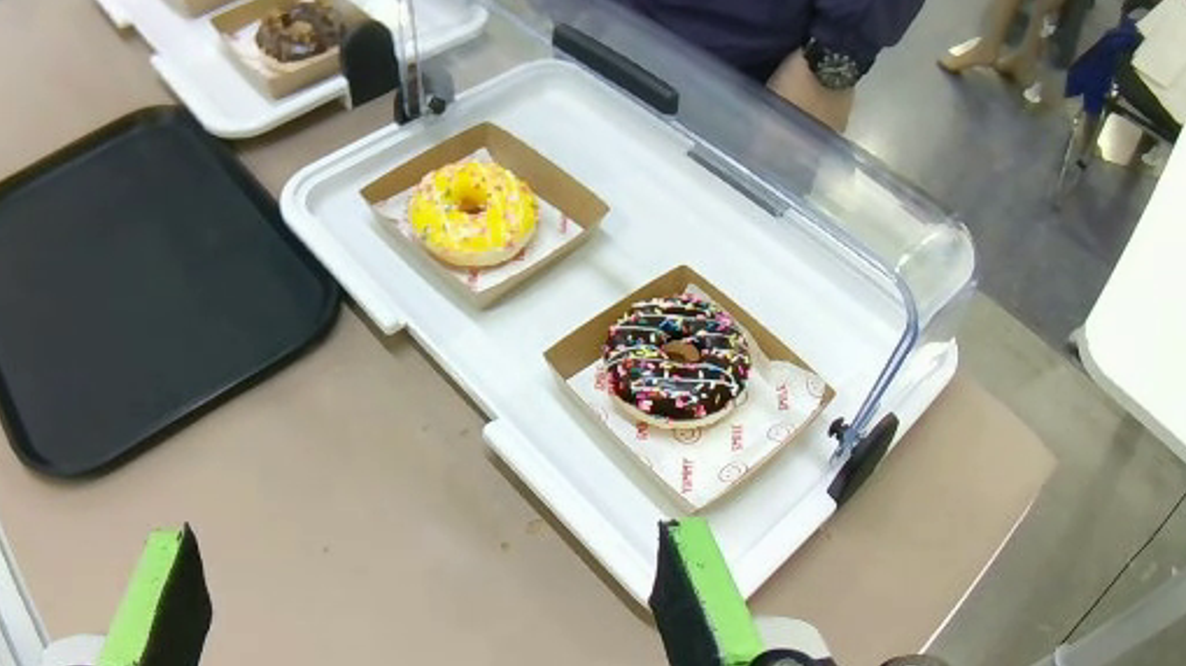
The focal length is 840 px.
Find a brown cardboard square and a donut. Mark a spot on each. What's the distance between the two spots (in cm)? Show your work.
Brown cardboard square: at (546, 178), depth ≈ 64.9 cm
Donut: at (676, 355), depth ≈ 51.0 cm
Gap across the image ≈ 14.4 cm
Depth gap = 64.9 − 51.0 = 13.9 cm
Distance = √(gap across the image² + depth gap²) = √(14.4² + 13.9²) = 20.0 cm
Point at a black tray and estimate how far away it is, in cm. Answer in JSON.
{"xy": [133, 278], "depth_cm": 62.1}
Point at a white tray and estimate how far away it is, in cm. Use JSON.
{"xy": [770, 261], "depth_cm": 60.8}
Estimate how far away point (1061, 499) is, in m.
1.342
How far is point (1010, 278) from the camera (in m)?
1.736
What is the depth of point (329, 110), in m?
0.751
